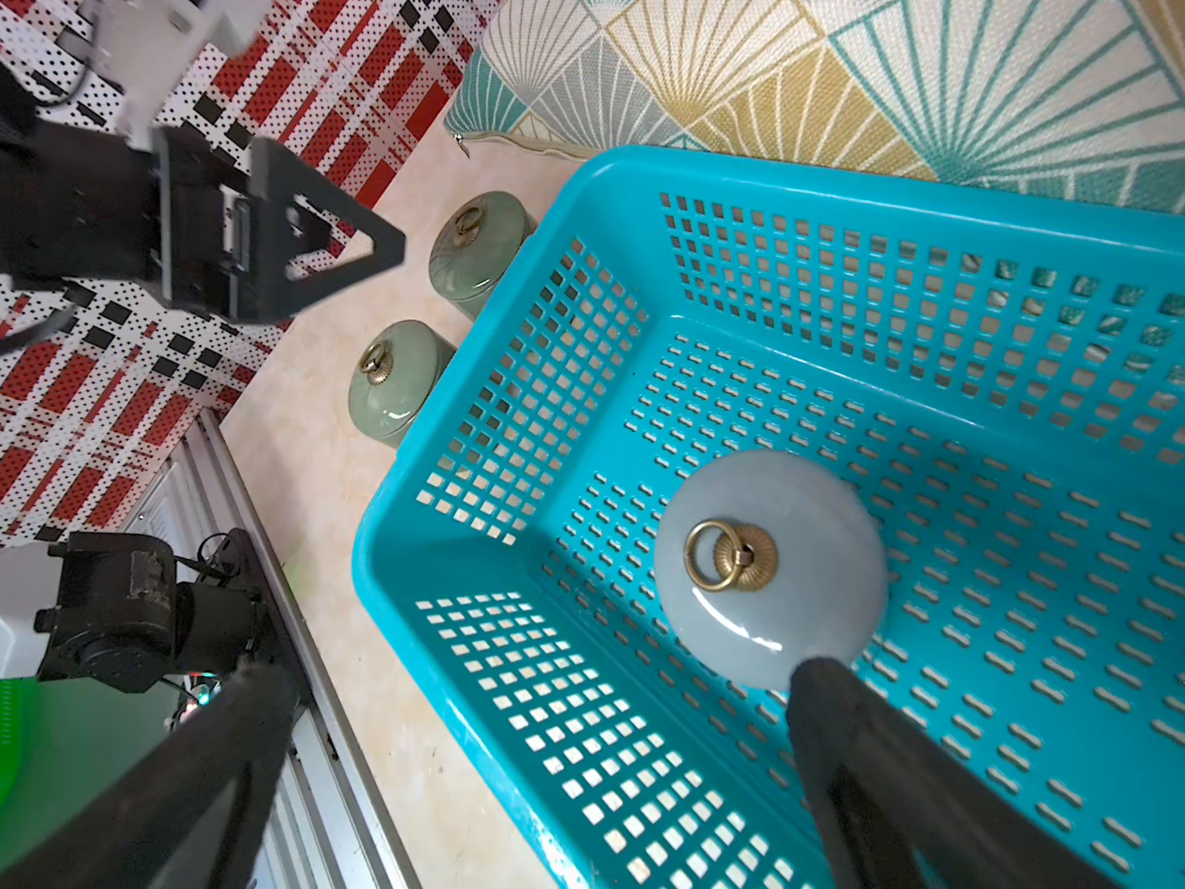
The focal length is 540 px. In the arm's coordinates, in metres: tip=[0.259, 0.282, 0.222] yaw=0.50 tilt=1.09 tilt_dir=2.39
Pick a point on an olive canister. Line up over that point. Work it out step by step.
Olive canister: pixel (482, 236)
Where the gripper would land: (759, 733)
Gap right in the picture ≈ -0.104 m
Gap up in the picture ≈ 0.262 m
Picture right, in the arm's axes = (cos(yaw), sin(yaw)) = (cos(0.50), sin(0.50)) = (0.878, 0.479)
Picture up, in the arm's axes = (-sin(yaw), cos(yaw)) = (-0.479, 0.878)
Move = gap right * picture right + gap up * picture up = -0.104 * (0.878, 0.479) + 0.262 * (-0.479, 0.878) = (-0.217, 0.180) m
New position = tip + move = (0.259, 0.282) + (-0.217, 0.180) = (0.042, 0.462) m
Length of the move = sqrt((-0.217)^2 + 0.180^2) = 0.282 m
Lined up before the move (within 0.02 m)? 0.282 >= 0.02, so no
